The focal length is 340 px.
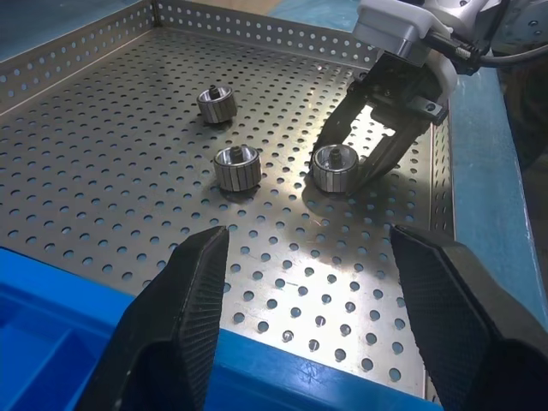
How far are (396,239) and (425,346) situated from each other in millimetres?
32

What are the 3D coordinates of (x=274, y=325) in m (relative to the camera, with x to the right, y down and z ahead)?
(-0.001, 0.066, 0.187)

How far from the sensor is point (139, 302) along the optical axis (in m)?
0.069

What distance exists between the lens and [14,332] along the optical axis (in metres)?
0.166

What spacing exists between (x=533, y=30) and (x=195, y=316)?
0.302 m

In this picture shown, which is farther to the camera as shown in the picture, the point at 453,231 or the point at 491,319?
the point at 453,231

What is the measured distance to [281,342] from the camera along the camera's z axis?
0.181 metres

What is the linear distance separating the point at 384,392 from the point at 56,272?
5.42 inches

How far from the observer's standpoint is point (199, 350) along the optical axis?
0.234 ft

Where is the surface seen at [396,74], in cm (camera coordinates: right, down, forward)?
(8.9, -9.8, 24.5)

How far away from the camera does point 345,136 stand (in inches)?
11.23

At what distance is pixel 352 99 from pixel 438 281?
230 mm

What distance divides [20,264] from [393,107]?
24.9cm

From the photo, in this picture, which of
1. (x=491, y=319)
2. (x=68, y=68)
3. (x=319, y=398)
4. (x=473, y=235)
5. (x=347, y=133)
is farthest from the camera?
(x=68, y=68)

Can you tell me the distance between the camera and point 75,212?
0.235 m

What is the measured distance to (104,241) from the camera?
222 millimetres

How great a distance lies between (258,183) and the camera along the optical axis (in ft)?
0.871

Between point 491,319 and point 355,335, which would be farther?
point 355,335

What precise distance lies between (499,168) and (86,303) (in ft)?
1.026

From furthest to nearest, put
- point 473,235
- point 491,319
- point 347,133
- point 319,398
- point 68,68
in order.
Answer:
point 68,68
point 347,133
point 473,235
point 319,398
point 491,319

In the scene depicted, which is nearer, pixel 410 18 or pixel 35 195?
pixel 410 18

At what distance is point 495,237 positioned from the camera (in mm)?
231

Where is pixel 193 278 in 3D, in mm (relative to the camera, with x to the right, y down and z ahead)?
(-18, 15, 72)
